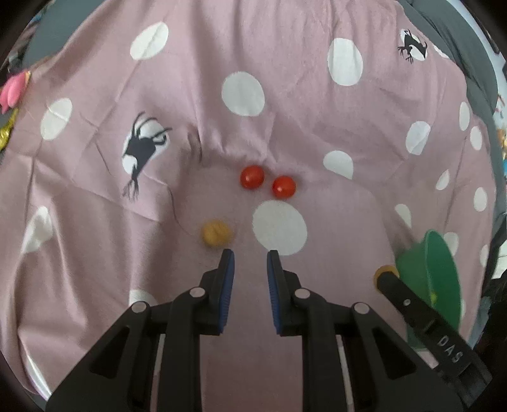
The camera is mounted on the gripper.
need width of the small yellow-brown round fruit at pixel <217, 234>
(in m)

0.029

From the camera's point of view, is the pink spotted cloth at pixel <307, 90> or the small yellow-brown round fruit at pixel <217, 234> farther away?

pink spotted cloth

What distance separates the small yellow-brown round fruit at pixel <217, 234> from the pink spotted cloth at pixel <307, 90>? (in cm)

22.9

